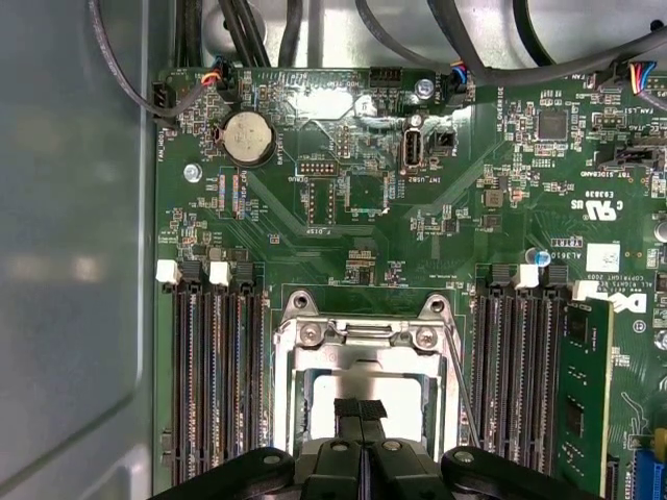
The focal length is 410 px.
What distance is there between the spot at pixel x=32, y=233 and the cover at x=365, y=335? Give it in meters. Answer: About 0.115 m.
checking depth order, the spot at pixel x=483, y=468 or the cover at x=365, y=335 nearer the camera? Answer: The spot at pixel x=483, y=468.
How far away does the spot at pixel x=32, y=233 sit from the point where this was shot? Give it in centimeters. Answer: About 10.9 cm.
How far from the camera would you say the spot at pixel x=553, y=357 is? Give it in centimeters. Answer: About 16.2 cm.
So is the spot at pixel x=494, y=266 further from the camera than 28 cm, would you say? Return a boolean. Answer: False
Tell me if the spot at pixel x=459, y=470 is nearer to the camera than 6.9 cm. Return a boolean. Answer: False
